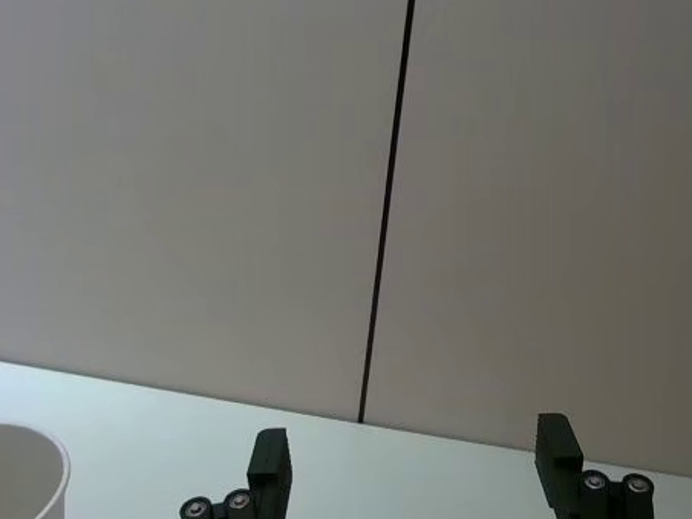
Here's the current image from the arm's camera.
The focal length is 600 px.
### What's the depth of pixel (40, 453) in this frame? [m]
0.333

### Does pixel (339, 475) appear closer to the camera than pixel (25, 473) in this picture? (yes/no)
No

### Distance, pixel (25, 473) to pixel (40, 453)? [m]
0.015

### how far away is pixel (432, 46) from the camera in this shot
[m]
0.424

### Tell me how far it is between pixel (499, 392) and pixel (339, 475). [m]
0.157

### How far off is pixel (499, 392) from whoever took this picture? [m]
0.527

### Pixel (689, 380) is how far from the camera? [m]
0.496

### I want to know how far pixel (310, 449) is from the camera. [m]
0.526

